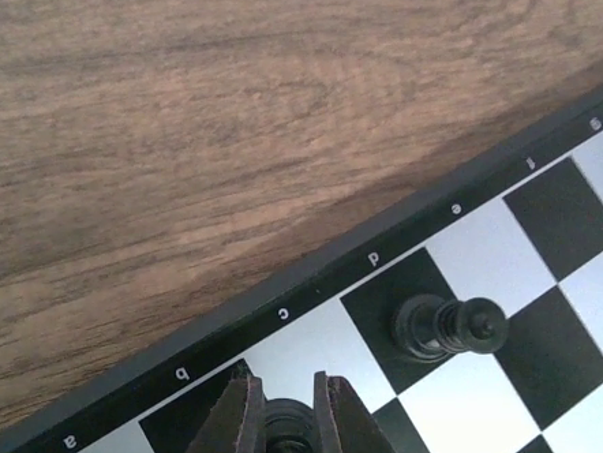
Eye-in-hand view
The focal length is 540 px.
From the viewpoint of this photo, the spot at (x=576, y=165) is 7 in away.
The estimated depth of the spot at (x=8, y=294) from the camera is 6 in.
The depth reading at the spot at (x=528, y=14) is 8 in.
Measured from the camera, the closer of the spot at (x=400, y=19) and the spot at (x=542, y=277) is the spot at (x=542, y=277).
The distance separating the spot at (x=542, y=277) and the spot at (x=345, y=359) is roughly 3 in.
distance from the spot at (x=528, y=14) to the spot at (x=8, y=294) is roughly 8 in
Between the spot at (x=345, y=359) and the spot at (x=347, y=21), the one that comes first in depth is the spot at (x=345, y=359).
